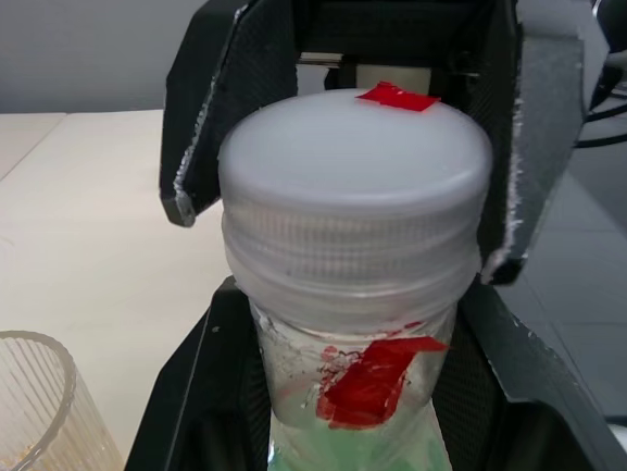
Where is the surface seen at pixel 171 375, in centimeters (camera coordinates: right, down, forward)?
(-2.0, 2.0, 6.1)

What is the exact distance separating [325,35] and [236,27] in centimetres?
4.7

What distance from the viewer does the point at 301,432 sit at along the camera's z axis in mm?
72

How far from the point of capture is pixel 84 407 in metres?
0.148

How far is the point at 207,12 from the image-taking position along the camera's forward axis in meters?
0.066

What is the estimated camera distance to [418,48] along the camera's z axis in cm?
10.0

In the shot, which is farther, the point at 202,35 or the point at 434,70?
the point at 434,70

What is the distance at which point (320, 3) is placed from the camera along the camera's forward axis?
0.098 meters

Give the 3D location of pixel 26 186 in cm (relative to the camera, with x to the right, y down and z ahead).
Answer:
(-28.7, -4.9, 41.7)

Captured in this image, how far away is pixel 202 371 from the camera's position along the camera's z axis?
60 mm

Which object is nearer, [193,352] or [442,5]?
[193,352]

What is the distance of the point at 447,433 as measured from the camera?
71 millimetres

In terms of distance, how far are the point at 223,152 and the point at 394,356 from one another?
0.117ft

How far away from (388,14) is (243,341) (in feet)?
0.254

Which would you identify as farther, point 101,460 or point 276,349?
point 101,460

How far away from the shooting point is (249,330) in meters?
0.066

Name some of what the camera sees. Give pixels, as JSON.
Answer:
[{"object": "plain clear ribbed tumbler", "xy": [14, 418]}]
